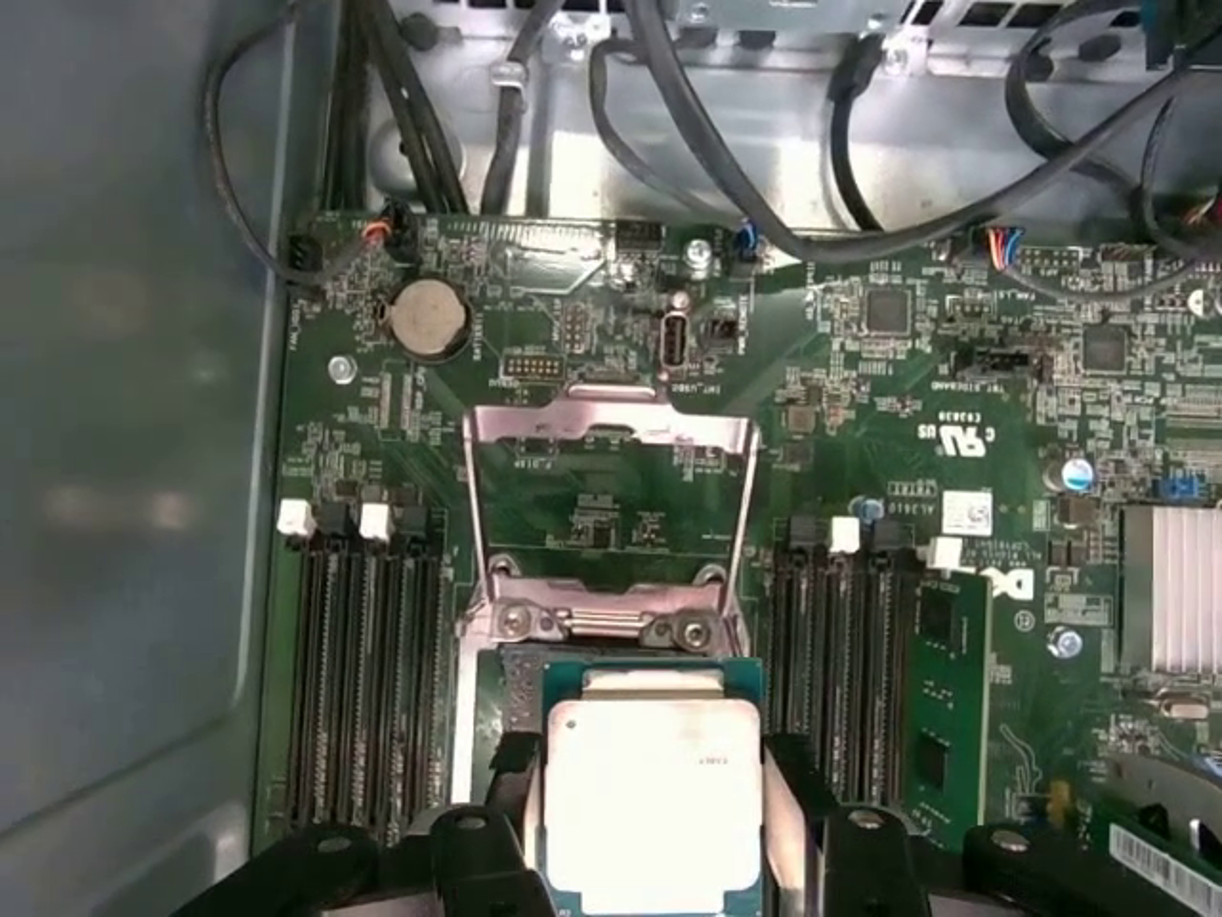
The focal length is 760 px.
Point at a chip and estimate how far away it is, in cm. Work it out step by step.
Position in the image: (1104, 342)
Edges: (1105, 323), (1105, 371)
Apparent size = 371 − 323 = 48 px
Real size ≈ 1.3 cm
Depth = focal length × real size / apparent size = 760 × 1.3 / 48 = 20.6 cm
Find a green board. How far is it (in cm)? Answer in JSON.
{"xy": [875, 386], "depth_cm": 20.2}
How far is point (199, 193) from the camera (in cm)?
16.6
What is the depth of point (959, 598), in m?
0.173
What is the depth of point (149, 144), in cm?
14.8
